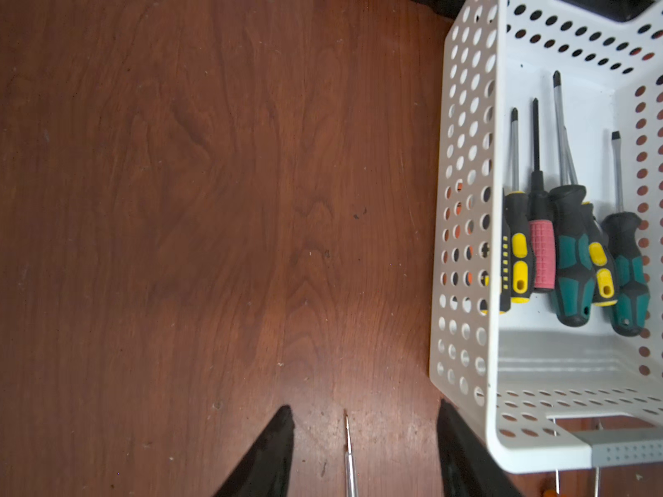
Query: Teleop check — nudging the hand 30 centimeters forward, would it still be short of the screwdriver at (621, 223)?
Result: no
Query: Estimate how far the pink ribbed handle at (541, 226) sits to the left or right of the gripper tips. Give it in centimeters. Use a full sentence.
Result: Relative to the jaws, the side-to-side position of the pink ribbed handle is 14.4 centimeters to the right.
Query: Work out where to send the fingers, relative to themselves, to reach the white perforated plastic bin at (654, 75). Give it in centimeters. Use a full sentence.
Result: In the tool frame, the white perforated plastic bin is offset from the fingertips by 25.9 centimeters to the right, 11.1 centimeters up and 22.5 centimeters forward.
Query: Before grasping the screwdriver at (621, 223), does the gripper need to go left?
Result: no
Query: gripper pushed 37 centimeters where it points... still short of the pink ribbed handle?
Result: no
